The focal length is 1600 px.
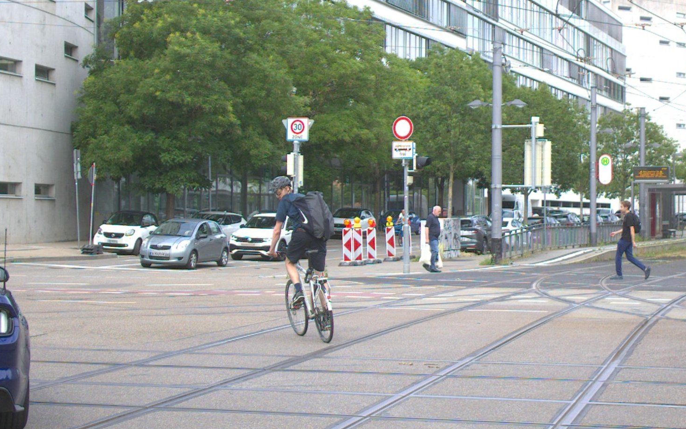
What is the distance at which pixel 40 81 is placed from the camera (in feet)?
189

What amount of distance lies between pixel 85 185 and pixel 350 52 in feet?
45.9

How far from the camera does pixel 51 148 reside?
58.8m

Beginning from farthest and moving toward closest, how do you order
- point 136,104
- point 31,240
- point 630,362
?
point 136,104
point 31,240
point 630,362

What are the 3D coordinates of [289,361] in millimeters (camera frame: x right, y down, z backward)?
(-546, 1485, -16300)

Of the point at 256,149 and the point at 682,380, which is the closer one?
the point at 682,380

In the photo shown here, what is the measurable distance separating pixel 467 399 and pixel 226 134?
1861 inches

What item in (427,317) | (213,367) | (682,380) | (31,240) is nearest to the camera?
(682,380)

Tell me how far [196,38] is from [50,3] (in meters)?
5.92

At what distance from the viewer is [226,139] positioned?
59659 mm

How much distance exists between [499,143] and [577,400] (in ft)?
155

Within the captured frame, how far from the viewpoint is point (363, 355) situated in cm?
1702

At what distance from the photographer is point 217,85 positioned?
188 feet

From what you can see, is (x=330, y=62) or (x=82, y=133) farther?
(x=330, y=62)

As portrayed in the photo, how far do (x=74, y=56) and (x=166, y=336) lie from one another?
141ft

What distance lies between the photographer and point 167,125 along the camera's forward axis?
63045mm

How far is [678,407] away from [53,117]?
48.3 metres

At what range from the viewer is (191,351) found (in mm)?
17502

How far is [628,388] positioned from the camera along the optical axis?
13897 mm

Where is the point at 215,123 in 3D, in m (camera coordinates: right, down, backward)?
(-4.59, -3.25, -58.02)

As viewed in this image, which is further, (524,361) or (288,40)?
(288,40)

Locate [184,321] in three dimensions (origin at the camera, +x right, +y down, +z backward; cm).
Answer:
(-217, 145, -2207)

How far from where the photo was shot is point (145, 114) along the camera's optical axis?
59.5m
